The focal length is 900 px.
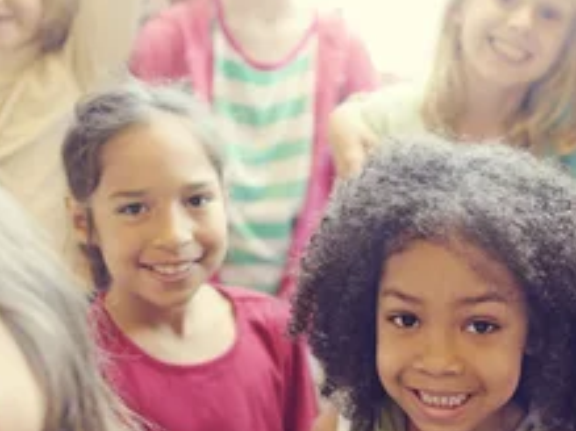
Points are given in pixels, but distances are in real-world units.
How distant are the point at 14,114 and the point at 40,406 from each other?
1.00 meters

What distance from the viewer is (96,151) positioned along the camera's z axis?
1177mm

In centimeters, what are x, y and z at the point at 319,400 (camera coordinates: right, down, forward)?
(5, 28, 132)

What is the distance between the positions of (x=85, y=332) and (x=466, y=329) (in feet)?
1.21

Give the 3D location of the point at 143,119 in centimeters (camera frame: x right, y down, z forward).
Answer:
(-18, -12, 117)

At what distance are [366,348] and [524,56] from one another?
1.95 feet

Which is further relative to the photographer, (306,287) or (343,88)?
(343,88)

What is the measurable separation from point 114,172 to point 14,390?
53 centimetres

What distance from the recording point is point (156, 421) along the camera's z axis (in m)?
1.14

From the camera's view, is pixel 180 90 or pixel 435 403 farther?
pixel 180 90

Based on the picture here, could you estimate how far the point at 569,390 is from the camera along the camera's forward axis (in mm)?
943

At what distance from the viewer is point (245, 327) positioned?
1.25m

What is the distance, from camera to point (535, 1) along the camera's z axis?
4.50ft

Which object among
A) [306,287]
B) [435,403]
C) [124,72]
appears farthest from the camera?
[124,72]

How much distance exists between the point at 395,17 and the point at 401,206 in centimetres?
136

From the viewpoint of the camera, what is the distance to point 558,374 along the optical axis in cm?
92

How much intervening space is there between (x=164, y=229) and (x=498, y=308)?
0.45 meters

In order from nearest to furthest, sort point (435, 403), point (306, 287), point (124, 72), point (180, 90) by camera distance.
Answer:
point (435, 403), point (306, 287), point (180, 90), point (124, 72)

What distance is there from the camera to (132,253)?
45.2 inches

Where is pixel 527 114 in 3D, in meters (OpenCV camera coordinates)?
(0.38, -0.16, 1.44)

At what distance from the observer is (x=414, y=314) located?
35.4 inches

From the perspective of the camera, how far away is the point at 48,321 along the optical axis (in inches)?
27.7

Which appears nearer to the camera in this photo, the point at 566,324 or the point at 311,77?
the point at 566,324
